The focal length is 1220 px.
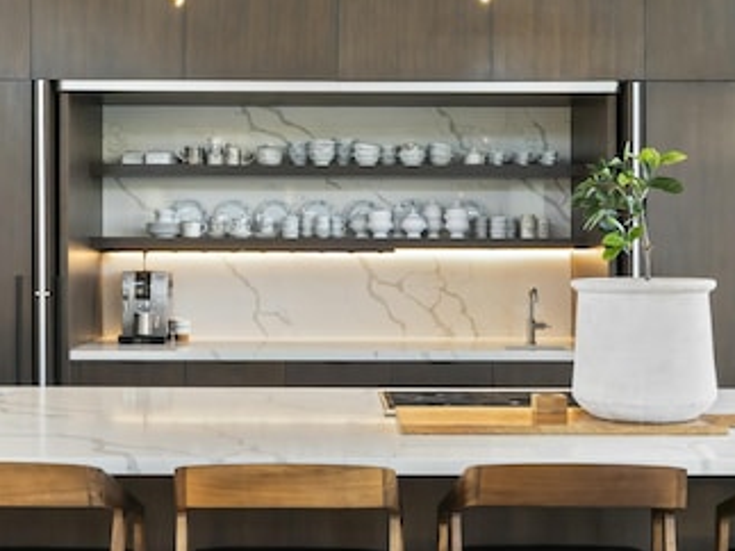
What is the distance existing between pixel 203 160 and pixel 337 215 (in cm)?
62

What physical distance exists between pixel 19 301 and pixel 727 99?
8.81 feet

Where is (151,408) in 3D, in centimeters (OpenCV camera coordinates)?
(-53, 33, 299)

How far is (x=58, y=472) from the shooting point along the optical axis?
227cm

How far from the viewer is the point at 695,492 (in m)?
2.77

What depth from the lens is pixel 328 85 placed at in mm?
4458

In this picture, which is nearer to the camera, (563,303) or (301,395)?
(301,395)

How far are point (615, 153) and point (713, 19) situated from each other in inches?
23.7

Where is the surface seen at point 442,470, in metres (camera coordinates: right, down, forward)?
(0.15, 0.38, 2.41)

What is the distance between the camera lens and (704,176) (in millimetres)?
4519

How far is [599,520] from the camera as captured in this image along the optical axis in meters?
2.77

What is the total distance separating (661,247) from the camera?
14.8 feet

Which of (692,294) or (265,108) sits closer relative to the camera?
(692,294)

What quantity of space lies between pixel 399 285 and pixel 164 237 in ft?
3.29

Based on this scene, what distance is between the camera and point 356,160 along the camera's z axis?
4.77 metres

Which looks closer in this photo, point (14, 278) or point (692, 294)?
point (692, 294)

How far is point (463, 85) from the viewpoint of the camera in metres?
4.48

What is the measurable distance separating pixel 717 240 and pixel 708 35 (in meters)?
0.75

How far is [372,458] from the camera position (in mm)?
2423

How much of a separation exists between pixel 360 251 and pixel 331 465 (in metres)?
2.59

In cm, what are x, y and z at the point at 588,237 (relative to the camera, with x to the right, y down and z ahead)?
(85, -15, 477)
